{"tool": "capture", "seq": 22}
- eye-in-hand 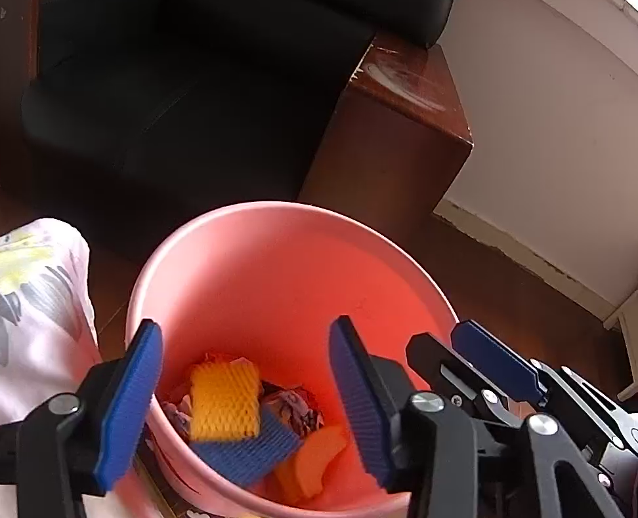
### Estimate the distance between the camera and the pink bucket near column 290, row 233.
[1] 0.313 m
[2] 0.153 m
1

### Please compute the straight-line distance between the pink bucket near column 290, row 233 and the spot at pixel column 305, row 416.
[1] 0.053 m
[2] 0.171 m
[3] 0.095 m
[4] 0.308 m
2

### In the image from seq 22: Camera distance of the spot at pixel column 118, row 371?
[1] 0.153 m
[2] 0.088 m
2

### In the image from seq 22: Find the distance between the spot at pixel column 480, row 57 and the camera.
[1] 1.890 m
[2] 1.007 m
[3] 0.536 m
2

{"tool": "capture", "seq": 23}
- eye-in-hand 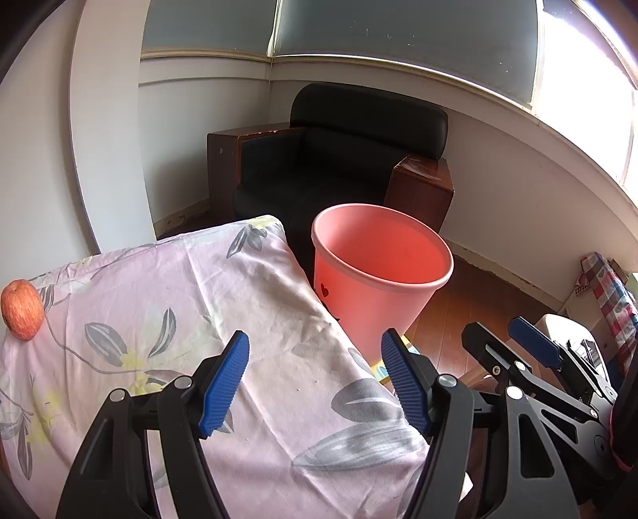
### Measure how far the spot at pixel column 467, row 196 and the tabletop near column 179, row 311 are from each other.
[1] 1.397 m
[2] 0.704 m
1

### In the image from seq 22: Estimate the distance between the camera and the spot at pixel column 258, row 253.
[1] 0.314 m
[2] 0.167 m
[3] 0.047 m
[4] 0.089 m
1

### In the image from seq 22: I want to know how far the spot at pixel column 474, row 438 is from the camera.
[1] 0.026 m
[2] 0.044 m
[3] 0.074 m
3

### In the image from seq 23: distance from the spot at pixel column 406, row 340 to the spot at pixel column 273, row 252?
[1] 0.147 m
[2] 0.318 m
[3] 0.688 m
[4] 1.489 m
3

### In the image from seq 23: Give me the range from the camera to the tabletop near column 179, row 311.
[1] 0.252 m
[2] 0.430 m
1

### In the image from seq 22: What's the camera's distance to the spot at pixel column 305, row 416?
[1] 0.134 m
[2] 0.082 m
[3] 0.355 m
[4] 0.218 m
3

